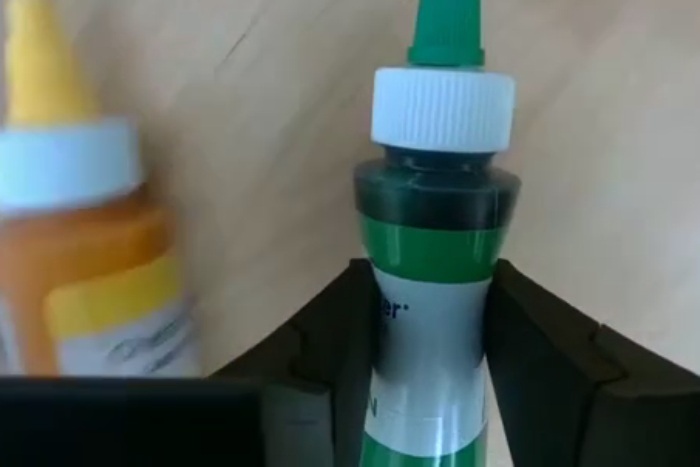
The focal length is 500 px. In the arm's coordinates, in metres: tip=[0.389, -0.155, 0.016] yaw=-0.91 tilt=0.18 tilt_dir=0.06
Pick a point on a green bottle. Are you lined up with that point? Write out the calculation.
Green bottle: at (431, 282)
Going straight down, the gripper lands at: (424, 281)
Gap right in the image ≈ -0.002 m
Gap up in the image ≈ 0.008 m
Image right, in the arm's axes = (cos(yaw), sin(yaw)) = (cos(-0.91), sin(-0.91)) = (0.614, -0.790)
Image up, in the arm's axes = (-sin(yaw), cos(yaw)) = (0.790, 0.614)
Move = gap right × image right + gap up × image up = -0.002 × (0.614, -0.790) + 0.008 × (0.790, 0.614) = (0.005, 0.006) m
Target = tip + move = (0.389, -0.155) + (0.005, 0.006) = (0.394, -0.149) m
Distance to move = √(0.005² + 0.006²) = 0.008 m
Lined up (within 0.02 m)? 0.008 < 0.02, so yes
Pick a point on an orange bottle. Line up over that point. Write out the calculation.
Orange bottle: at (88, 274)
Going straight down, the gripper lands at: (424, 281)
Gap right in the image ≈ -0.064 m
Gap up in the image ≈ 0.009 m
Image right, in the arm's axes = (cos(yaw), sin(yaw)) = (cos(-0.91), sin(-0.91)) = (0.614, -0.790)
Image up, in the arm's axes = (-sin(yaw), cos(yaw)) = (0.790, 0.614)
Move = gap right × image right + gap up × image up = -0.064 × (0.614, -0.790) + 0.009 × (0.790, 0.614) = (-0.032, 0.056) m
Target = tip + move = (0.389, -0.155) + (-0.032, 0.056) = (0.357, -0.099) m
Distance to move = √((-0.032)² + 0.056²) = 0.064 m
Lined up already (within 0.02 m)? 0.064 ≥ 0.02, so no
